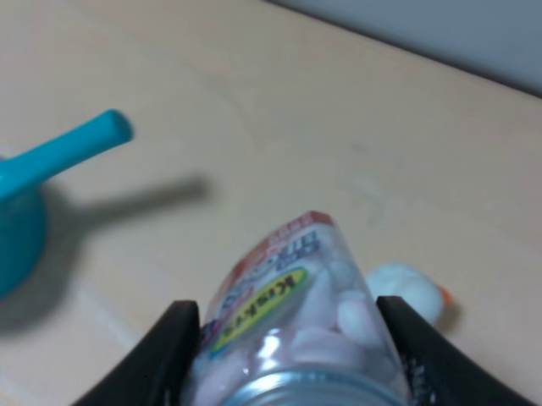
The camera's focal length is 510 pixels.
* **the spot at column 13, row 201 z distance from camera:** 29.9 cm
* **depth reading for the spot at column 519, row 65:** 36.0 cm
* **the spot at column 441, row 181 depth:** 33.1 cm
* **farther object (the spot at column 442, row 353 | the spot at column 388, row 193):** the spot at column 388, row 193
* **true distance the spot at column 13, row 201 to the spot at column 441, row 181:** 25.9 cm
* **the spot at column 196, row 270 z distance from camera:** 33.2 cm
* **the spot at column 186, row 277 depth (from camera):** 33.2 cm
